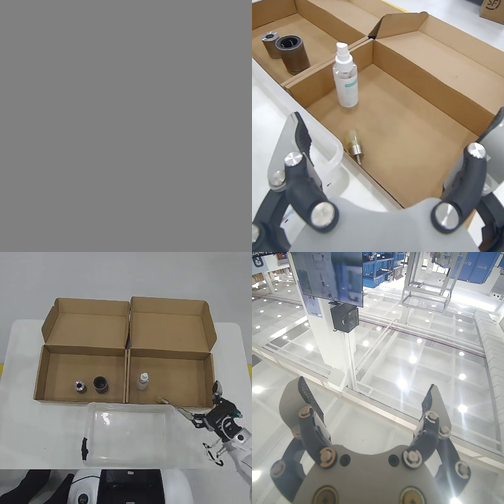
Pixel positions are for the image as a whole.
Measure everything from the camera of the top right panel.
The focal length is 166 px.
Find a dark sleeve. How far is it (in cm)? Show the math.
Location: (292, 53)
Endpoints: (282, 59), (304, 47)
Size in the image = √((304 − 282)² + (59 − 47)²) = 25 px
Actual size ≈ 5.1 cm
Distance from the camera = focal length × actual size ÷ size in the image = 166 × 5.1 ÷ 25 = 33.9 cm
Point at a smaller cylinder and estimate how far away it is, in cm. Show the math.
Location: (270, 43)
Endpoints: (269, 32), (271, 58)
Size in the image = √((271 − 269)² + (58 − 32)²) = 26 px
Actual size ≈ 5.9 cm
Distance from the camera = focal length × actual size ÷ size in the image = 166 × 5.9 ÷ 26 = 37.7 cm
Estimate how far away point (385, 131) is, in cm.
31.7
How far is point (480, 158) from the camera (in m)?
0.081
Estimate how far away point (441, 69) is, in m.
0.359
